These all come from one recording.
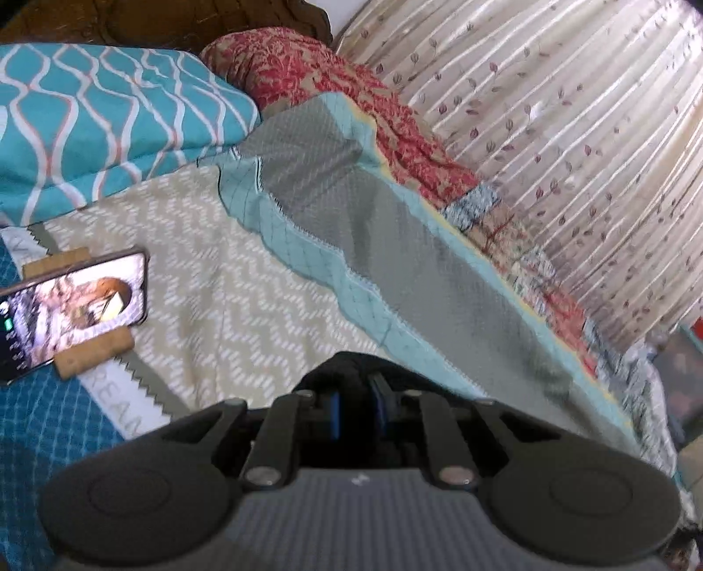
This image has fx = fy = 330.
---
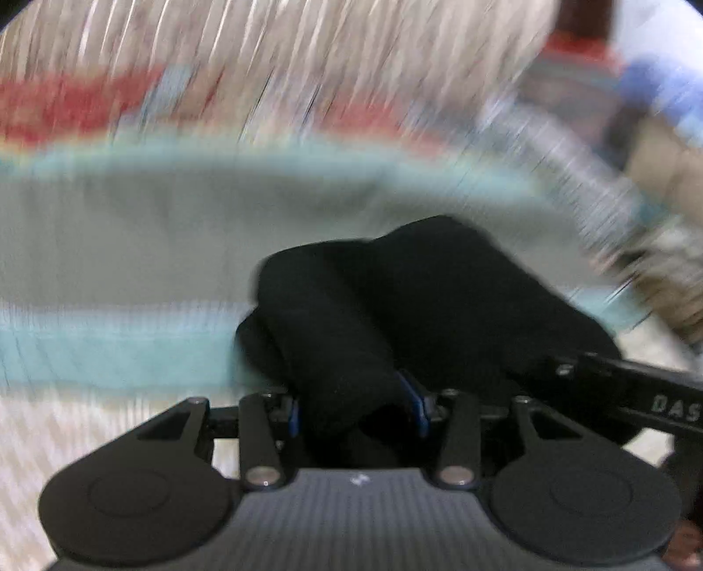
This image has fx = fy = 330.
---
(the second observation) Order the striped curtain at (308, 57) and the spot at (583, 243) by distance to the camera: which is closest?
the spot at (583, 243)
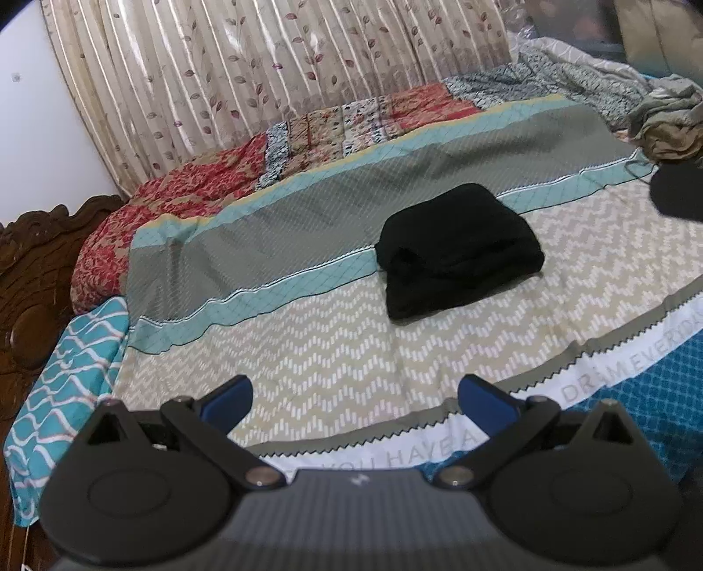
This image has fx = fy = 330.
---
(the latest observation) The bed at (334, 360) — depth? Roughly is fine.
approx. 42 cm
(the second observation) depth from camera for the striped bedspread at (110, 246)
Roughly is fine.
approx. 28 cm
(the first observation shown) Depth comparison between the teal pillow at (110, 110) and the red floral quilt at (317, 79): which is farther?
the red floral quilt
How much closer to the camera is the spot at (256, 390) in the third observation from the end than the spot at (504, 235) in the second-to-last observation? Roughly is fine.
19 cm
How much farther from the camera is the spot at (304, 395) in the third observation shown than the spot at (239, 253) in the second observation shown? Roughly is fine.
5 cm
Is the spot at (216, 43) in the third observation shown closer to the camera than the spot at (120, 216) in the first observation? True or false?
false
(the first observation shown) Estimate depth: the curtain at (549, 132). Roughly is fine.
approx. 98 cm
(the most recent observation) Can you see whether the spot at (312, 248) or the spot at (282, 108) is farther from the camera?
the spot at (282, 108)
